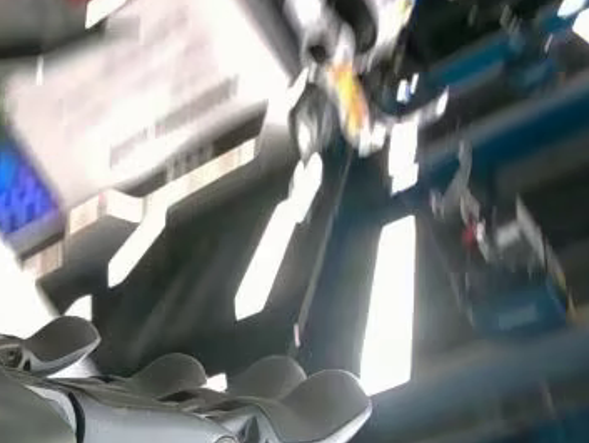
Between the point at 364,219 and the point at 523,234, the one more in the foreground is the point at 523,234.
The scene depth at the point at 516,288 is seven feet.
Measured point to point, the point at 367,188 and the point at 70,27 are nine feet apart.
The point at 367,188 is farther from the camera than the point at 70,27 by eight feet.
In camera coordinates, the point at 387,91 has a depth of seven feet.
